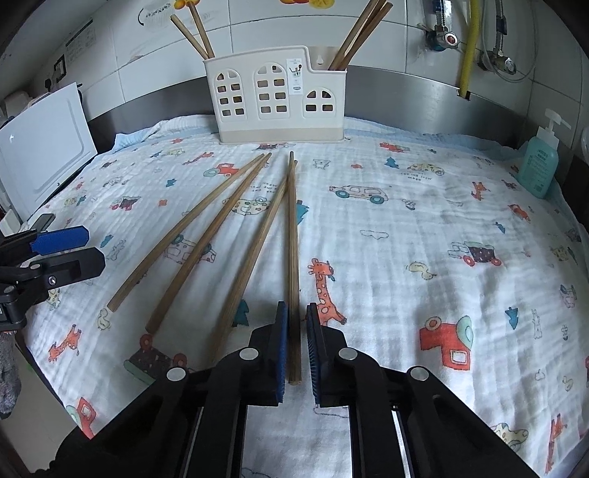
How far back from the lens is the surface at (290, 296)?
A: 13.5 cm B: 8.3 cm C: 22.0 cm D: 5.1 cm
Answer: A
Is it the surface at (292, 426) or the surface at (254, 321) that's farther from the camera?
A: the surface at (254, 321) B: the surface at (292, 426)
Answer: A
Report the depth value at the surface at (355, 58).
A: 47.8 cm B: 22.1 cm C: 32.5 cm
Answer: C
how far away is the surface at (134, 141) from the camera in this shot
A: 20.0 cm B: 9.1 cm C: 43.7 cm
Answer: C
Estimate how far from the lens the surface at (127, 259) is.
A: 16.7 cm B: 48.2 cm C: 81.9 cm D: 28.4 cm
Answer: A
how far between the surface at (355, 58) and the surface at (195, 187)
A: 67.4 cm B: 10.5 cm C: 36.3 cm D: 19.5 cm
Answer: C
